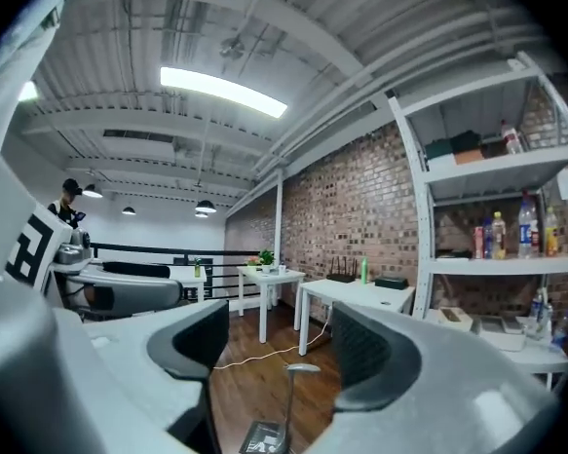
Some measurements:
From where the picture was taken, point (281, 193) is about 2648 millimeters away.
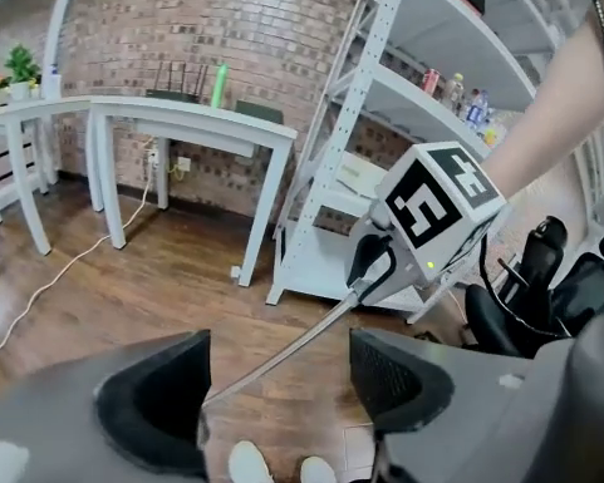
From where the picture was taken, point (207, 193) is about 1203 millimeters away.
